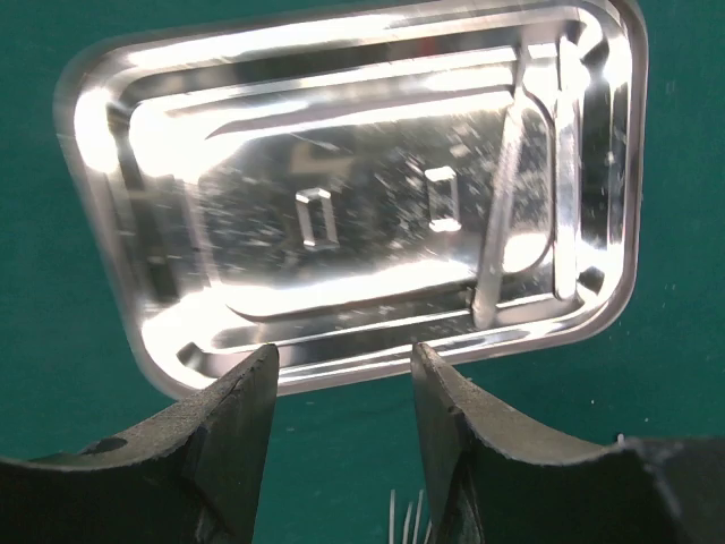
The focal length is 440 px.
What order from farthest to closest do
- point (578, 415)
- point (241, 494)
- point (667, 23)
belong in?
1. point (578, 415)
2. point (667, 23)
3. point (241, 494)

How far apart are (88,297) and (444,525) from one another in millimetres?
196

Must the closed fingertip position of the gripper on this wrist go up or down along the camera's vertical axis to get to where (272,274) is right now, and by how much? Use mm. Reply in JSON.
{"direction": "up", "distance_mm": 25}

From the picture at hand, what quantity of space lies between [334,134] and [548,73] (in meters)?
0.103

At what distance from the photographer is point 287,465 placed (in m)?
0.249

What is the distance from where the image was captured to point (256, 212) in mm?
207

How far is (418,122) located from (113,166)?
0.138 meters

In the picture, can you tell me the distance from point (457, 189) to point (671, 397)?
0.187m

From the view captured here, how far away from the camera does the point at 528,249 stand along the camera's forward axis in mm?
227

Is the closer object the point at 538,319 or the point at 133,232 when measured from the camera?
the point at 133,232

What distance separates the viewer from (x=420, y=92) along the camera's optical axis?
7.88 inches

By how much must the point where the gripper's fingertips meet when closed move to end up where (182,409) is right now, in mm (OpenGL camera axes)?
(-30, -3, 58)

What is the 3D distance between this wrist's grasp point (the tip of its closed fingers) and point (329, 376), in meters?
0.091

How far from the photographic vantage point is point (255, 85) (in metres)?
0.191

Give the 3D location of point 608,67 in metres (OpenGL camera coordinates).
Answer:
(0.112, 0.097, -0.204)

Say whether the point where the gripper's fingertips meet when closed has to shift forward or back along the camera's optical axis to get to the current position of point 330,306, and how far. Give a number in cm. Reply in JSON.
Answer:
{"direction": "forward", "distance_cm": 7.6}

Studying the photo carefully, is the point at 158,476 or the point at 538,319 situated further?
the point at 538,319

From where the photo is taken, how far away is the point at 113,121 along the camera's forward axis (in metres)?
0.189

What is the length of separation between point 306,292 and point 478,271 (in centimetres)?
8.9

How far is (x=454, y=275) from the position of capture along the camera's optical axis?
22.7 cm

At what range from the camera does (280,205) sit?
0.682 ft

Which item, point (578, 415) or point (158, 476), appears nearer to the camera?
point (158, 476)

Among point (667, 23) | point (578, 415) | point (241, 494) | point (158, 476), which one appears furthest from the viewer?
point (578, 415)

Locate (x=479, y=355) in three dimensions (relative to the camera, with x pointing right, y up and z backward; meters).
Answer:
(0.060, -0.043, -0.241)

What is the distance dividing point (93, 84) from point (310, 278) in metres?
0.125

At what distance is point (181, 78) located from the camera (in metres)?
0.187

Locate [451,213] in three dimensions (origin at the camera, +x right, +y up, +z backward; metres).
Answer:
(0.040, 0.031, -0.218)
